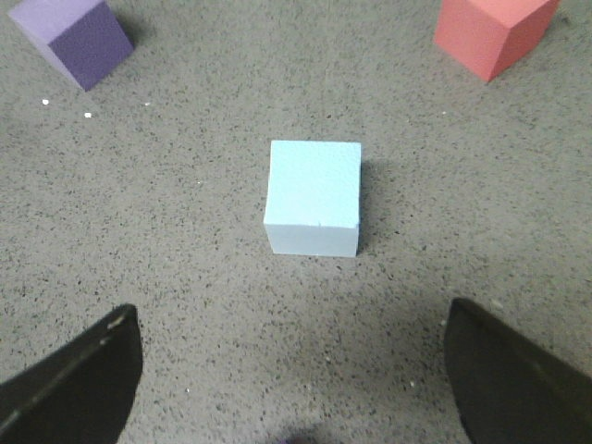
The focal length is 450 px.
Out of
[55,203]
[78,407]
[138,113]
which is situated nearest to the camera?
[78,407]

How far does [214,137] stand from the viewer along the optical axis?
37.8 centimetres

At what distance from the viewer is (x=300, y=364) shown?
0.303 m

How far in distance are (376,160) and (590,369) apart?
0.645 ft

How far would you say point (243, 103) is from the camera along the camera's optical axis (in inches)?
15.33

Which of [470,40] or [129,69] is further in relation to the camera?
[129,69]

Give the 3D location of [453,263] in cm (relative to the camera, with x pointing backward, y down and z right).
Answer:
(-31.9, 3.6, 11.2)

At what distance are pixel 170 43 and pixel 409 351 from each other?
13.20 inches

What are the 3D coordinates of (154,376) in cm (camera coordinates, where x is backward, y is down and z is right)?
(-30.8, 11.1, -9.3)

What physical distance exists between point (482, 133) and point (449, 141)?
1.02 inches

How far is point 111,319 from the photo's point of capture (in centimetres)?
10.1

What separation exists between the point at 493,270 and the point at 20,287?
34.1cm

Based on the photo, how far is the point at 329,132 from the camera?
37.0 centimetres

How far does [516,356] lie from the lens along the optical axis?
85 mm

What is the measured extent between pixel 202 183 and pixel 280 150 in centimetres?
9.3

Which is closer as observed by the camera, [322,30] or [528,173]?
[528,173]

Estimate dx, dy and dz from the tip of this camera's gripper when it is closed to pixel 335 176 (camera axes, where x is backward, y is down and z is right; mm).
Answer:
(-171, -54, 24)

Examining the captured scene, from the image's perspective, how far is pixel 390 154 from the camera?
35.7 centimetres

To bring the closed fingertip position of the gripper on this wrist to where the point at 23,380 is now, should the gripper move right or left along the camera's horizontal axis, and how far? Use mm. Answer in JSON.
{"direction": "left", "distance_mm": 49}

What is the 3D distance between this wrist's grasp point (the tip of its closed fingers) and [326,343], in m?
0.199

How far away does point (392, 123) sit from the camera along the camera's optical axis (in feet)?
1.204

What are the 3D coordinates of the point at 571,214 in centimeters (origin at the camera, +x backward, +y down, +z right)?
(-32.5, 0.2, 19.6)

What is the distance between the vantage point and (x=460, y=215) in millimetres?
332

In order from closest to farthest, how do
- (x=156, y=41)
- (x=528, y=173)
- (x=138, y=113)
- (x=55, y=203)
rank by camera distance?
(x=528, y=173), (x=55, y=203), (x=138, y=113), (x=156, y=41)

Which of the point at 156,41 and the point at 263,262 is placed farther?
the point at 156,41

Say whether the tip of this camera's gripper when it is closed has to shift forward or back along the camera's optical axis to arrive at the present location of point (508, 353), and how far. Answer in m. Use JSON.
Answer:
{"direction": "back", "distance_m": 0.030}

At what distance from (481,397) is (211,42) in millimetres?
394
